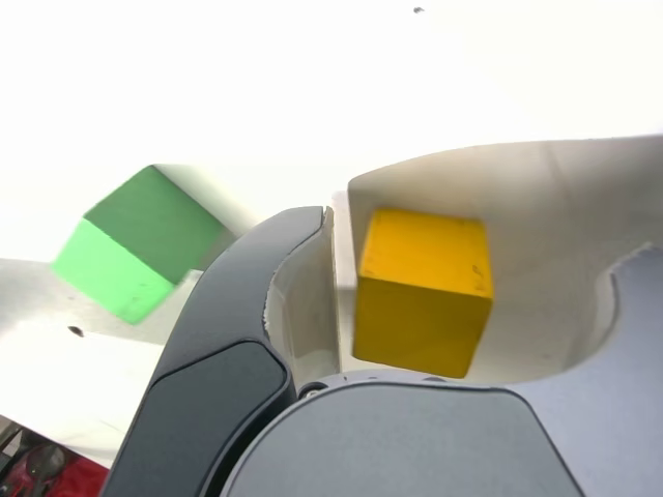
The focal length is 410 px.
Prompt: Camera distance of the spot at 64,252, in centimetres? Answer in JSON.
Response: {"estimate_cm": 14.4}

Prompt: checking depth order, the spot at 50,139 or the spot at 122,477 nearer the camera? Answer in JSON.
Response: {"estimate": "spot at 122,477"}

Prompt: Estimate how far the spot at 64,252 lies from the spot at 91,50 in the physical scene. Report lengths in centimetres. Answer in JSON.
Response: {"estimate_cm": 7.1}

Prompt: Which is farther out, the spot at 215,79 or the spot at 466,292? Answer in JSON.
Response: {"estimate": "spot at 215,79"}

Prompt: Could you estimate how far the spot at 613,167 is from the camera, in centimetres? Answer in JSON.
Response: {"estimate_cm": 12.1}

Prompt: What's the camera's distance to the spot at 91,50, in centimetres? Answer in JSON.
Response: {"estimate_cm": 13.8}

